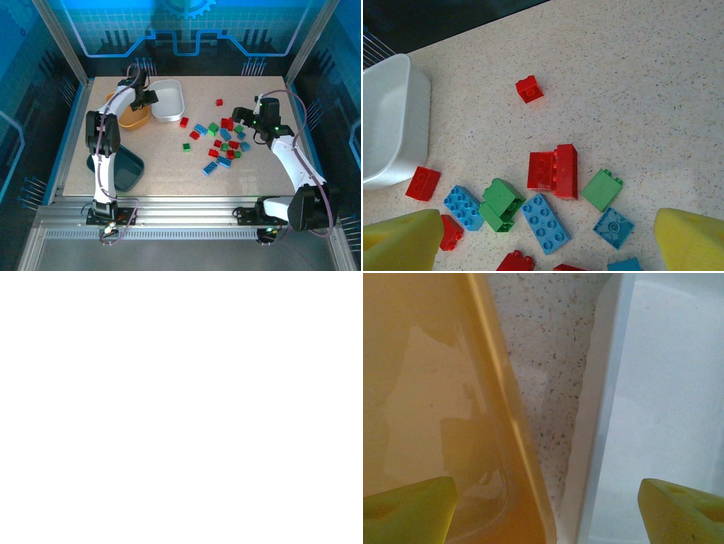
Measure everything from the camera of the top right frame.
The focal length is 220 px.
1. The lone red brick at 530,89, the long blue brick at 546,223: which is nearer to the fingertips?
long blue brick
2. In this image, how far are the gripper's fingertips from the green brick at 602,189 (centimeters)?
17.4
